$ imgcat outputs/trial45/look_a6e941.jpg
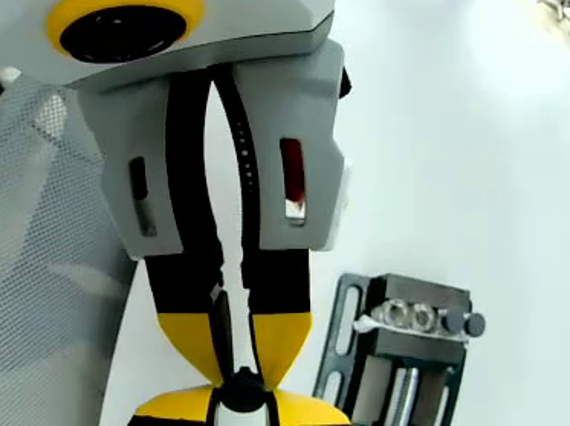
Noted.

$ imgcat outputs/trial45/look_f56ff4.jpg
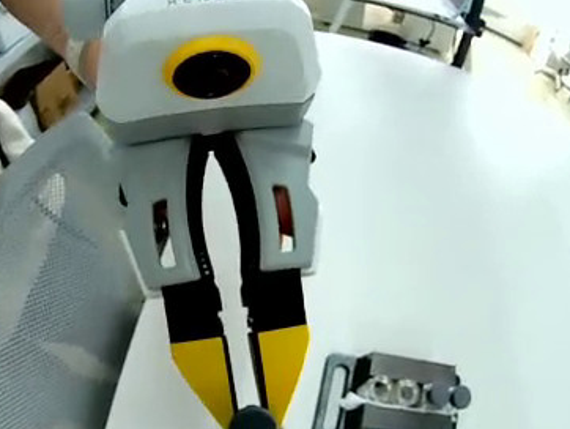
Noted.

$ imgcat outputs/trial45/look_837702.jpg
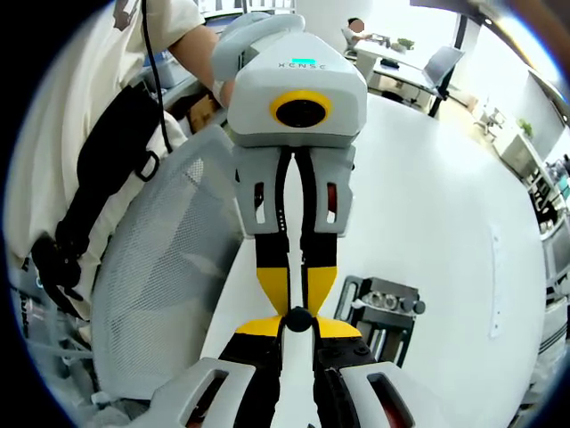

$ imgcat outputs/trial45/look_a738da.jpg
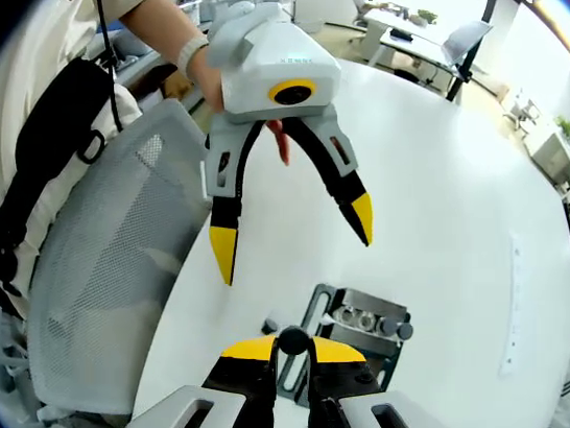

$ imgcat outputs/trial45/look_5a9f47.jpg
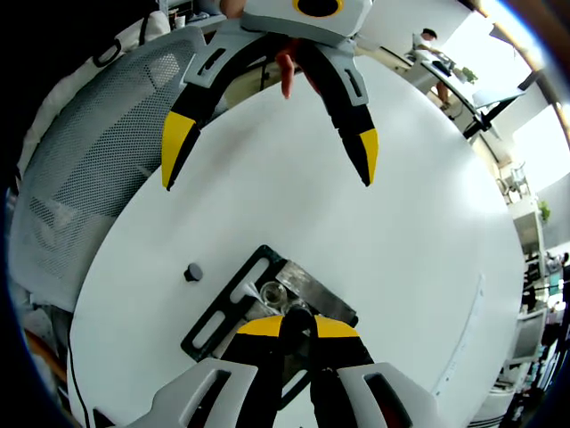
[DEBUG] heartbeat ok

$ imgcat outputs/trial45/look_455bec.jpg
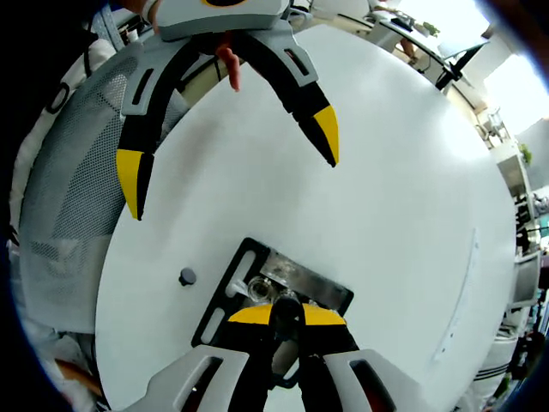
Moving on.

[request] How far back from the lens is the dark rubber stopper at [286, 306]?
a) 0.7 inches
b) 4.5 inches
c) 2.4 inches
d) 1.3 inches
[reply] b
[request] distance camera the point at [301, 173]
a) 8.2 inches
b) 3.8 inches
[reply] a
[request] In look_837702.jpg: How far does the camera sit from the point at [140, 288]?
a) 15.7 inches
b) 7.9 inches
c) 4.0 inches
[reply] b
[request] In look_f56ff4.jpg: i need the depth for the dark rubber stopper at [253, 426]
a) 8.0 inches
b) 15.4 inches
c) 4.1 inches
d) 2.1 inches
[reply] c
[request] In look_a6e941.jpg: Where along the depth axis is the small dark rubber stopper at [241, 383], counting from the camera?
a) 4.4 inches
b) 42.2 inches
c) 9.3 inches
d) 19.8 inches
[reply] a
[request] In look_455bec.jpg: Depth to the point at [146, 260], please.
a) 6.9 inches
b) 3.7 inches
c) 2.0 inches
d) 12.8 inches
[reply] a
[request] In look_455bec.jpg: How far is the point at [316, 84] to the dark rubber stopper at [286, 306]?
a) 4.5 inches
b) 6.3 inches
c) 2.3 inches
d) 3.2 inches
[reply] b
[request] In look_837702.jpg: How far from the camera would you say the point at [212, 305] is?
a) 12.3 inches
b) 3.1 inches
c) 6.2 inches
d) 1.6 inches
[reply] a
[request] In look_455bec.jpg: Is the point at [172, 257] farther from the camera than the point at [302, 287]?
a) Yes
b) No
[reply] a
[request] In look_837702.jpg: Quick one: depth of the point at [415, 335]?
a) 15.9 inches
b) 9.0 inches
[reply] b
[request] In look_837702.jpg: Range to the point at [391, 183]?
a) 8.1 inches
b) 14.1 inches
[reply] b
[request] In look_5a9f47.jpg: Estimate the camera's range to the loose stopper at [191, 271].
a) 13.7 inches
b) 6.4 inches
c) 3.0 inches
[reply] b
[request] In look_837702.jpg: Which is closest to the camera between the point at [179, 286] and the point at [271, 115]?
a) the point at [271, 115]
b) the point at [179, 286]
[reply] a
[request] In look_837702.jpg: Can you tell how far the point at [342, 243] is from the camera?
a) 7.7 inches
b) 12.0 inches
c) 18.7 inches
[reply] b
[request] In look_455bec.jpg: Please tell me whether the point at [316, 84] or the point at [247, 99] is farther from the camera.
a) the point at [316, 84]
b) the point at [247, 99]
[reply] b
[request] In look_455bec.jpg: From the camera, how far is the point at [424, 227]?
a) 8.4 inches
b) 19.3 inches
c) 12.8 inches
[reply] a
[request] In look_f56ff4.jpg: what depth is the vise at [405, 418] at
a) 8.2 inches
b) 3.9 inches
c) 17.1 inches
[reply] a
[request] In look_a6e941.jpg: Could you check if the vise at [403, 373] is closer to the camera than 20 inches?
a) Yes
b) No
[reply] a
